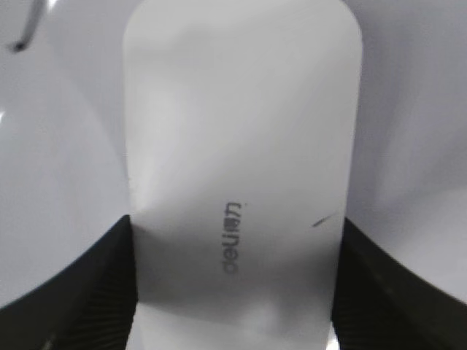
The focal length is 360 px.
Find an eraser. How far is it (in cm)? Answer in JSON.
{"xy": [241, 146], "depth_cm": 9.2}
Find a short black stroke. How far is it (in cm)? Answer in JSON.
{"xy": [25, 32], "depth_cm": 12.4}
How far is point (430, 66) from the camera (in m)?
0.116
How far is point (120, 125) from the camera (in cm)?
13.2
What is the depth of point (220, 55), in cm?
8.8
